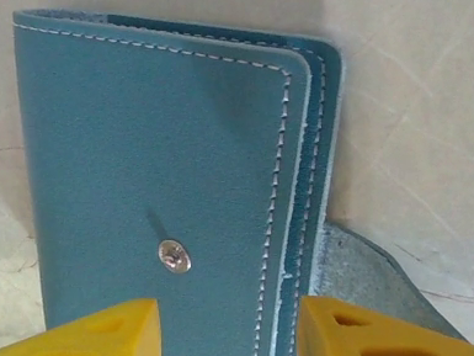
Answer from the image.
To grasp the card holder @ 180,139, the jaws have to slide left.
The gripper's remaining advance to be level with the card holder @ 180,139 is 1 inch.
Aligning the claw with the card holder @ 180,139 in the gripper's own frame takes 0.4 inches left and 1.1 inches up.
